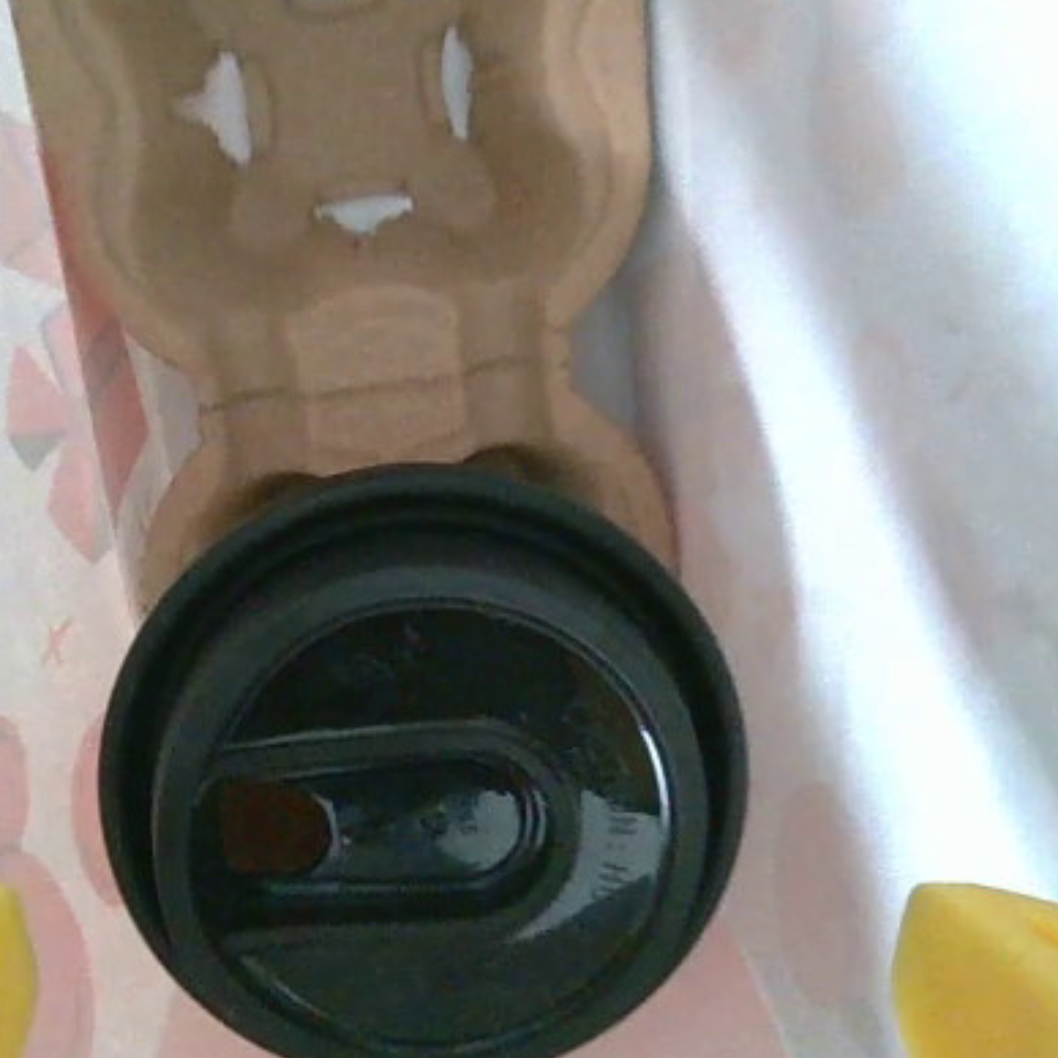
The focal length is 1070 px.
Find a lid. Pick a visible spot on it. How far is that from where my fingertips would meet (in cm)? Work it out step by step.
Where the fingertips would meet: pixel (461, 936), depth ≈ 9.3 cm
Lid: pixel (426, 740), depth ≈ 13.2 cm
Ahead = object depth - fingertip depth = 13.2 - 9.3 = 3.9 cm
Right of the fingertips ≈ -0.4 cm
Down from the fingertips ≈ -1.0 cm
Distance = sqrt(ahead^2 + right^2 + down^2) = sqrt(3.9^2 + (-0.4)^2 + (-1.0)^2) = 4.0 cm
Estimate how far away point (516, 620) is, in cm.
13.0
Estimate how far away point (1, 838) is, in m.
0.15
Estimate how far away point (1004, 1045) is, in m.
0.08
